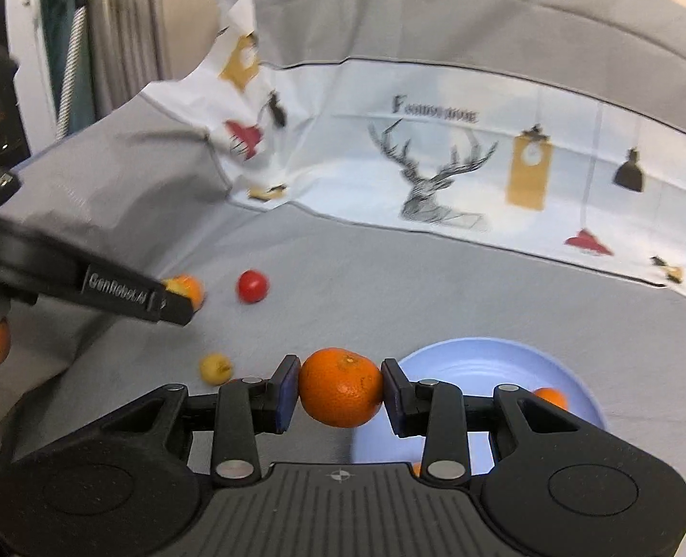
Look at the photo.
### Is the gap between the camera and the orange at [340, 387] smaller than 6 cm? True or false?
False.

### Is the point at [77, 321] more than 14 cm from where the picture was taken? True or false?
True.

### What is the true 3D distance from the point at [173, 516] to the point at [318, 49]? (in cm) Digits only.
59.7

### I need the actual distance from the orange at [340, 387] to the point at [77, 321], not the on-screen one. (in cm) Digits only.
29.6

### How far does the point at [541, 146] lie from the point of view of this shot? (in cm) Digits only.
45.0

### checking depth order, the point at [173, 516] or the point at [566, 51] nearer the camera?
point at [173, 516]

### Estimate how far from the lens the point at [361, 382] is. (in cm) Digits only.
12.4

